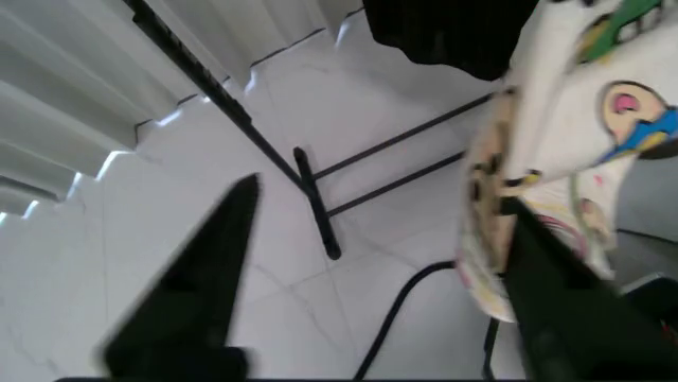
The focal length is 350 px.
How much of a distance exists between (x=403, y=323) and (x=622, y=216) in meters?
0.634

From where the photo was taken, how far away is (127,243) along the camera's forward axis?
4.063 ft

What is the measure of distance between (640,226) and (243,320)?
110.8 cm

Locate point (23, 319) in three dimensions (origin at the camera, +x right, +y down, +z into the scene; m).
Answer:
(-1.120, 0.455, 1.225)

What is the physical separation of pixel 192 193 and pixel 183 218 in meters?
0.093

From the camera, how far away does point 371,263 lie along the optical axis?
100.5 cm

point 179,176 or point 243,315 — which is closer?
point 243,315

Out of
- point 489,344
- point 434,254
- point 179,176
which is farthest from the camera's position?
point 179,176

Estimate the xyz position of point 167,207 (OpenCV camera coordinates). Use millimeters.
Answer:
(-614, 53, 1253)

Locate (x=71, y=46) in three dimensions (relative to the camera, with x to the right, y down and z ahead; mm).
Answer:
(-830, -460, 1069)

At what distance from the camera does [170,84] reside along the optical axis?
1334 millimetres

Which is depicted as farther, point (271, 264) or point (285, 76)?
point (285, 76)

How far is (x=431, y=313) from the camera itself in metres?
0.915

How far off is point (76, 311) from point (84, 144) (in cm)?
61.1

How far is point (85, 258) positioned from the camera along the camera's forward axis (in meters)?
1.258

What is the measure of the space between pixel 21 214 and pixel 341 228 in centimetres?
135.6

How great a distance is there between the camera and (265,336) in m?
1.003

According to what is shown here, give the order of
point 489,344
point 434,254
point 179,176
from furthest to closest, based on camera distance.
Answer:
point 179,176 > point 434,254 > point 489,344

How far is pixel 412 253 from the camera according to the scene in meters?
0.985

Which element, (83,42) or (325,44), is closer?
(83,42)

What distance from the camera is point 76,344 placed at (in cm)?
114.2

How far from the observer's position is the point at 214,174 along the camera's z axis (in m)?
1.255

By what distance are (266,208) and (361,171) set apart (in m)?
0.339
